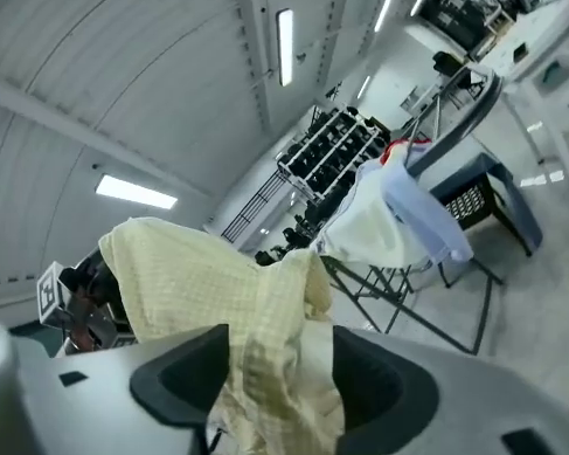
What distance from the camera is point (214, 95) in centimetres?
197.4

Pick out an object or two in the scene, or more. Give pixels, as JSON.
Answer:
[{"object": "garment", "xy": [252, 356]}]

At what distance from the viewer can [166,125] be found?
1721 millimetres

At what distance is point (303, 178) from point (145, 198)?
8.234ft

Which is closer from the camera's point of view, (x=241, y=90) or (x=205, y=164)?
(x=241, y=90)

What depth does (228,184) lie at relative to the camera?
12.171ft

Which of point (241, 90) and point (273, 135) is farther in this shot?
point (273, 135)

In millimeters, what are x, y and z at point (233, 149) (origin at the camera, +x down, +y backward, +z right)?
(-1571, -3292, -1012)

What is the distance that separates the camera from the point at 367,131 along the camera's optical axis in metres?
3.24

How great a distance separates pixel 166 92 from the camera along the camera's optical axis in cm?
141.1

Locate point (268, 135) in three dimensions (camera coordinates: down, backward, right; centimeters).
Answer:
(-209.6, -375.4, -35.9)

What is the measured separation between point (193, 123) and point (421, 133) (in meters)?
4.06

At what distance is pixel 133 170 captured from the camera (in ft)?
5.62

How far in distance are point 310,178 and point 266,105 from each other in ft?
4.97

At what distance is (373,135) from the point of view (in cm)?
323.0

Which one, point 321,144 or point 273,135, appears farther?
point 273,135

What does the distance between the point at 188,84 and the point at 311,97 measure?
3234mm

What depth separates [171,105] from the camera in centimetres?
158.1
